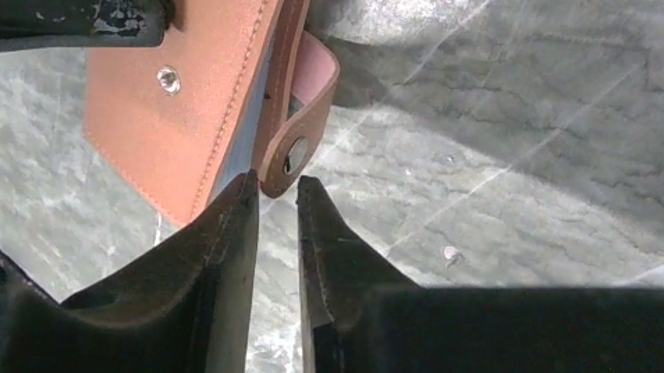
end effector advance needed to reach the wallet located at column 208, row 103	29mm
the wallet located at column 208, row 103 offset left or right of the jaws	left 20mm
